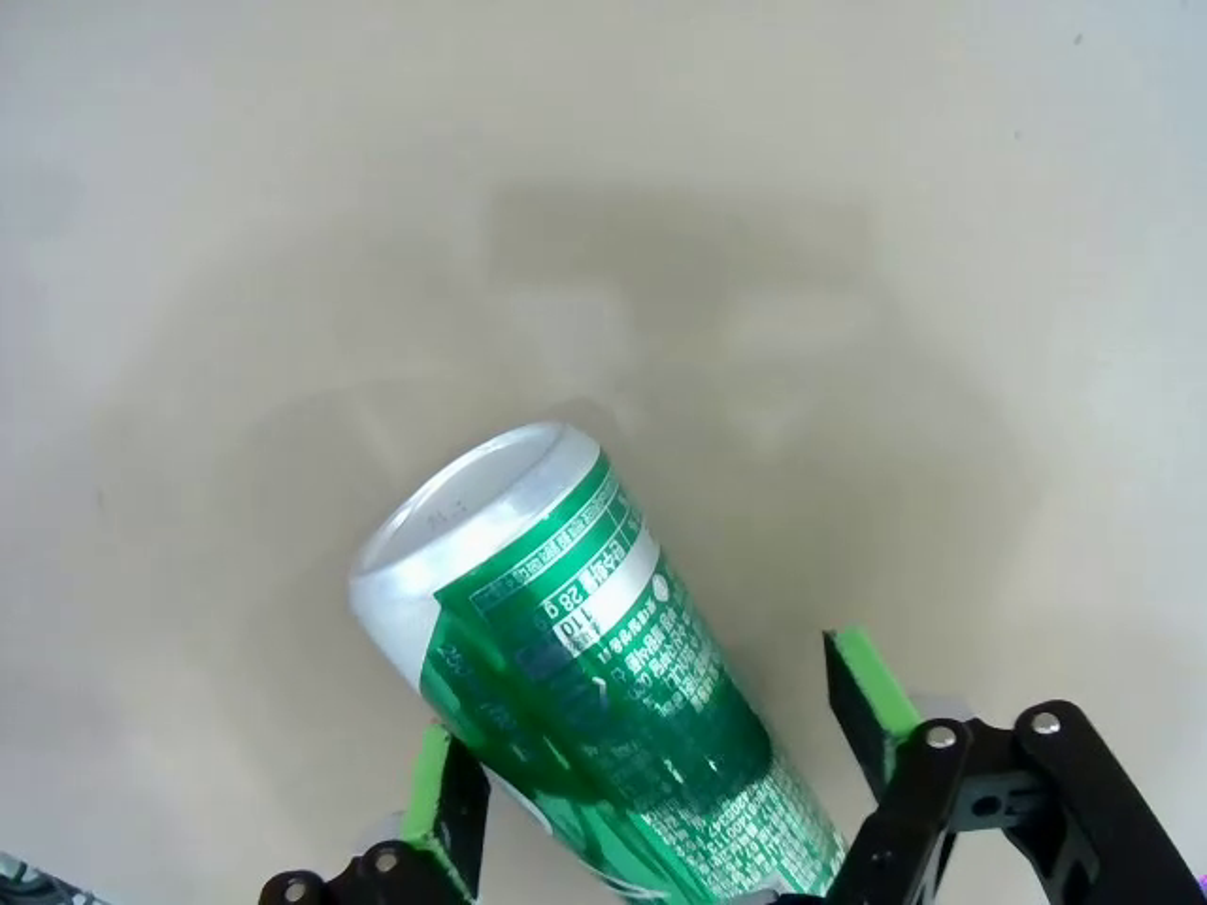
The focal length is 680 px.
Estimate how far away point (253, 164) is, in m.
0.10
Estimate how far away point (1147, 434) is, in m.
0.15
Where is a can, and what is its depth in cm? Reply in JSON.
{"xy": [593, 689], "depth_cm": 9.3}
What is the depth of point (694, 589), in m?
0.14
